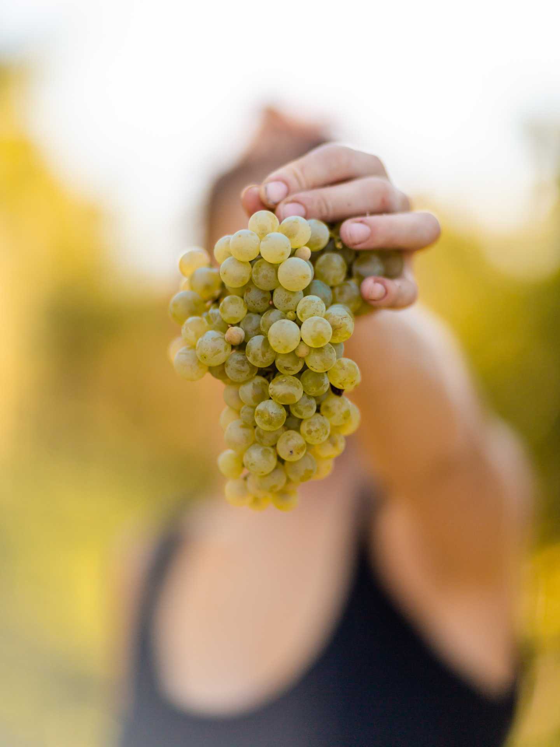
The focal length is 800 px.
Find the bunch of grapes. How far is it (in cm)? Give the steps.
Location: (277, 349)
Edges: (275, 215), (275, 504)
Size in pixels = 504 − 215 = 289 px
True size ≈ 14.0 cm
Distance = focal length × true size / size in pixels = 800 × 14.0 / 289 = 38.8 cm
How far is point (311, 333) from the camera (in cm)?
36.5
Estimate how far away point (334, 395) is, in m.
0.396
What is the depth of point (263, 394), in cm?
38.4
